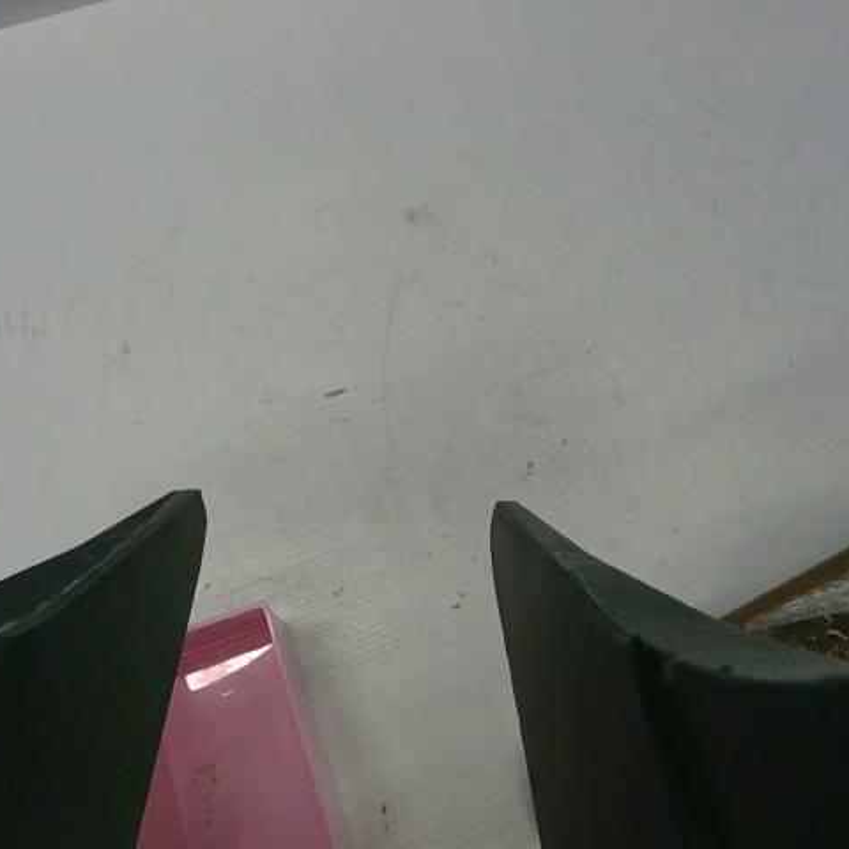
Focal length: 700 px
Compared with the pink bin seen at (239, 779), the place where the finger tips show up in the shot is higher.
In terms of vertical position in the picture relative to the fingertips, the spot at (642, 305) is further up.
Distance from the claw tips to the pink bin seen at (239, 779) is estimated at 226 mm.
